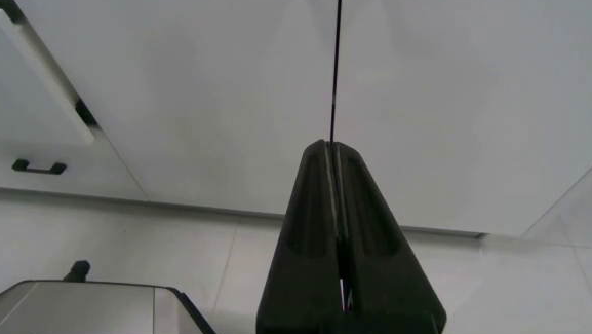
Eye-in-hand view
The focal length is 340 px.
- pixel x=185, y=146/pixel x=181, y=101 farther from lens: Pixel x=185, y=146
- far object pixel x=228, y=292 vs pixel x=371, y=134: Pixel x=228, y=292
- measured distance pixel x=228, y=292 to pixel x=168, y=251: 16.8 cm
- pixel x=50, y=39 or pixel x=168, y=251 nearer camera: Pixel x=50, y=39
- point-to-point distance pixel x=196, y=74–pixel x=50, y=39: 18.6 cm
